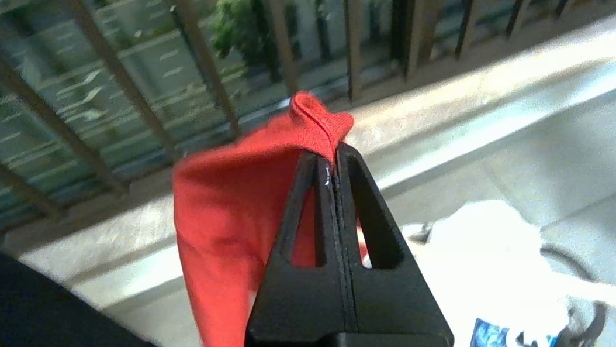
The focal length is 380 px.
Q: Estimate the distance between the camera and point (28,39). In centimeters, please. No need to be exact. Say it as you would aloud.
A: fifty-three centimetres
Q: Which is farther out, point (452,95) or point (98,83)?
A: point (452,95)
Q: am i right that point (410,99) is further from camera than point (580,95)
A: no
Q: Estimate the camera's range to point (145,215). In centimeters, please. No need to be exact. Say it as you would aloud.
A: seventy-five centimetres
